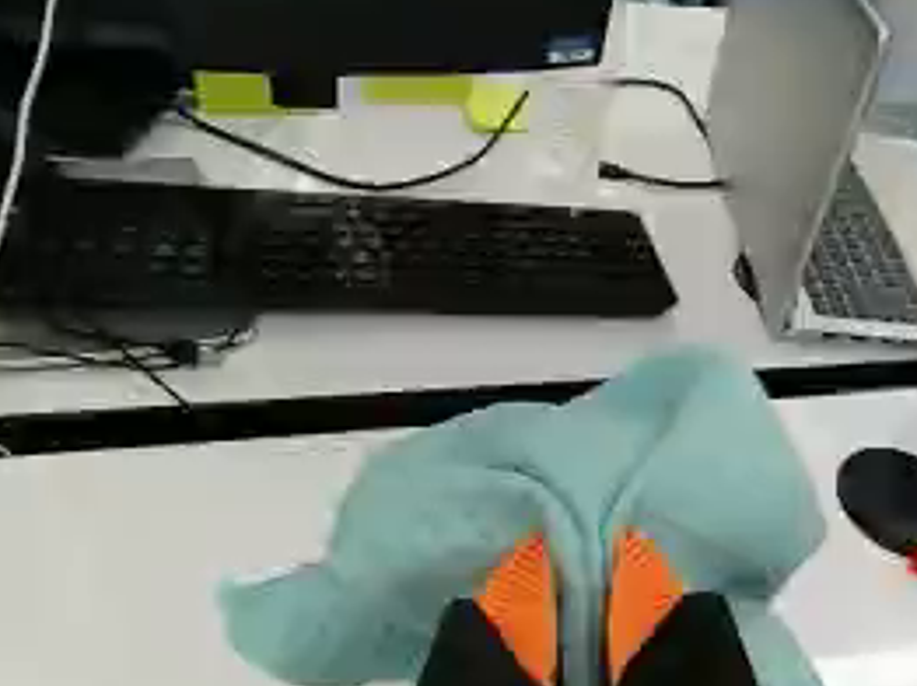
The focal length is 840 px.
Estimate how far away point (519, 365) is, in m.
0.560
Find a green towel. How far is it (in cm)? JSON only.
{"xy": [631, 453], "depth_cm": 18.6}
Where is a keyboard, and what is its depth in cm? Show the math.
Location: (337, 246)
Endpoints: (6, 242), (656, 255)
Span in the image = √((656 − 6)² + (255 − 242)²) = 650 px
True span ≈ 42.6 cm
Depth = focal length × true span / span in the image = 840 × 42.6 / 650 = 55.1 cm
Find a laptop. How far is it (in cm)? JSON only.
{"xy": [866, 243], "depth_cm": 69.0}
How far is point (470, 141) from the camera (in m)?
0.722
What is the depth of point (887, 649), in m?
0.467
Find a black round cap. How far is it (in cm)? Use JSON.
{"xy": [901, 498], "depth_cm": 54.0}
